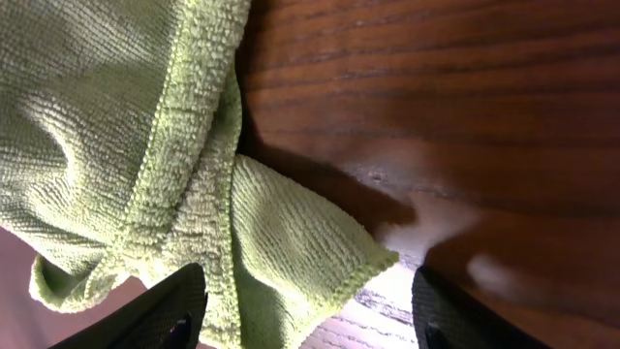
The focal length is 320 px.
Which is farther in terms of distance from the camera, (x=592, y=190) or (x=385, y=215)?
(x=385, y=215)

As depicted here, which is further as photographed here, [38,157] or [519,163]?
[38,157]

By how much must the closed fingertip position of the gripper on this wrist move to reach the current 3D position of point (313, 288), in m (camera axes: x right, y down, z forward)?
(0.002, 0.000, 0.000)

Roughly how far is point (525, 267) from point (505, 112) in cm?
4.0

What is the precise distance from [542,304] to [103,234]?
14.3 cm

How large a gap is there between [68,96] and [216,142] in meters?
0.049

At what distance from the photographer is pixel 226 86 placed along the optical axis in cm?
11.6

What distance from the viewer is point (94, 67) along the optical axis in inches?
4.22

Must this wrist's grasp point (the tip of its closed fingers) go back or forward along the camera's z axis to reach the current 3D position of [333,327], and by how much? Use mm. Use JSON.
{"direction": "forward", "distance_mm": 22}

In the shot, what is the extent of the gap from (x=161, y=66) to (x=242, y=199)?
5.7cm

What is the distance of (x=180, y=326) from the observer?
0.081 meters

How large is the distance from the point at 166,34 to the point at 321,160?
2.88 inches

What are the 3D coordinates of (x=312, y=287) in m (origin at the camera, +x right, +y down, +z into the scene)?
(0.002, 0.035, 0.095)

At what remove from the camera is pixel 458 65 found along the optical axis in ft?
0.262

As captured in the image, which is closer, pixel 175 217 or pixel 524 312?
pixel 524 312

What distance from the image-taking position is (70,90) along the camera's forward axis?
10.2 cm

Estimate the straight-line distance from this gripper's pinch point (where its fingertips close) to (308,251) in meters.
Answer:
0.011

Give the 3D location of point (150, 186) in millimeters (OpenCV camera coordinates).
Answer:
(-53, 5, 105)

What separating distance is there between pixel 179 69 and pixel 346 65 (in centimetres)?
5.3

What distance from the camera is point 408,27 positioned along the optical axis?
0.084 meters

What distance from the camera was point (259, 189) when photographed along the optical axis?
4.24 inches

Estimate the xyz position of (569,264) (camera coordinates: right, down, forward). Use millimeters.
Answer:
(63, 22, 75)

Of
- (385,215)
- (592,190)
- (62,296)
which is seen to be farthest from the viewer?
(62,296)

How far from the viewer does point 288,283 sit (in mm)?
102

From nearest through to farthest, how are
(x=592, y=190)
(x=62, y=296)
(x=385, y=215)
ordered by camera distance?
(x=592, y=190)
(x=385, y=215)
(x=62, y=296)

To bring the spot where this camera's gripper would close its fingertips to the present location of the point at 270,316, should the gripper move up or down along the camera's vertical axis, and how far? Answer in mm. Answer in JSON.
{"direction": "down", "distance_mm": 22}

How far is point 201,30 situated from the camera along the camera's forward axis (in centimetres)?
10.0
